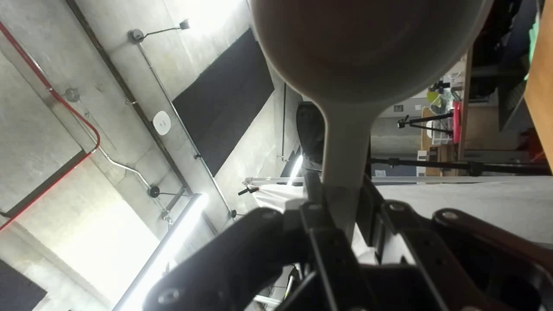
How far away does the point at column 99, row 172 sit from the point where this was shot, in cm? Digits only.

264.3

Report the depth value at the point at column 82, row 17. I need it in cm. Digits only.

252.0

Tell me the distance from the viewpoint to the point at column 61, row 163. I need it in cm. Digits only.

236.4

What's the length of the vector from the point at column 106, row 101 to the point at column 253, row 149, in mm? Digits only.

2698

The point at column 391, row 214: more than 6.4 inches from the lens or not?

No.

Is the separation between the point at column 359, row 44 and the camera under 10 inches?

Yes.

